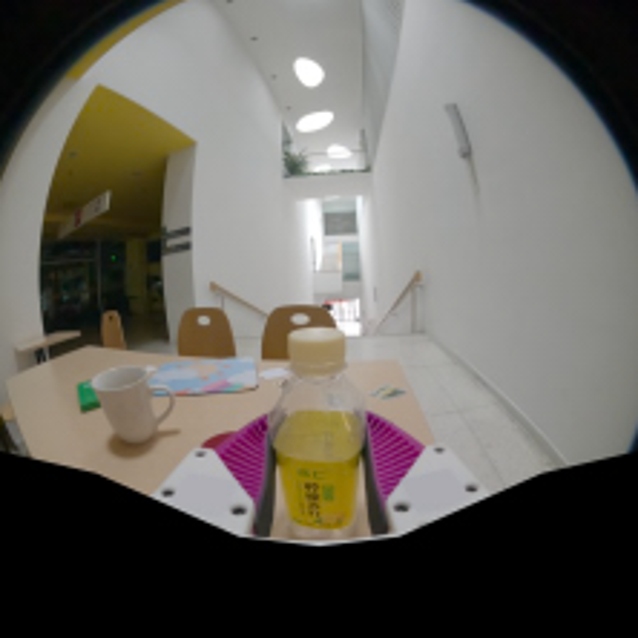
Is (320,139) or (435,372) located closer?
(435,372)

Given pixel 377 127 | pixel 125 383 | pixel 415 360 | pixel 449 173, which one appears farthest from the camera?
pixel 377 127

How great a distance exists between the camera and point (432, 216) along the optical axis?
9.041ft

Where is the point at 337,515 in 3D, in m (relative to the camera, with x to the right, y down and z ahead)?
(0.011, 0.118, 0.116)

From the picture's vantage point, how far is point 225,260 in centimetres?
427.0

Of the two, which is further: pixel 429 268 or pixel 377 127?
pixel 377 127

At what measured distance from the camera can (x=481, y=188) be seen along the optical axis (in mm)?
1548

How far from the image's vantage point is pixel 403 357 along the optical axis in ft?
9.554

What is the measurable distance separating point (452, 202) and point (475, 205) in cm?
48.2

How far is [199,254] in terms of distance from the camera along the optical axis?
3.648m

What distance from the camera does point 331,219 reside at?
600.0 cm

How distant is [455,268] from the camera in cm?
236.9

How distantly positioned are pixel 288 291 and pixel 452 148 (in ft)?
15.913

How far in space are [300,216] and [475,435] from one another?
6046 millimetres

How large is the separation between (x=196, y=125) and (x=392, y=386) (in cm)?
463.4

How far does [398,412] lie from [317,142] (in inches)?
277.22

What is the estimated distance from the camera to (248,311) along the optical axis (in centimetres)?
496.7

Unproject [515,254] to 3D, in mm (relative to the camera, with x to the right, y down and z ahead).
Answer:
(1368, -448, 1296)

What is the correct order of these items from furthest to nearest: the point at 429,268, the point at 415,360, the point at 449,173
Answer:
1. the point at 429,268
2. the point at 415,360
3. the point at 449,173

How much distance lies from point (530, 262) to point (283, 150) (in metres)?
6.515

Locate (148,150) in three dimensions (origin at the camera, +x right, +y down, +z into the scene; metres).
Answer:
(-2.860, -2.803, 2.660)

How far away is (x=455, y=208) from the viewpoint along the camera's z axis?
211.3 centimetres

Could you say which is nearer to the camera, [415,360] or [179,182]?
[415,360]
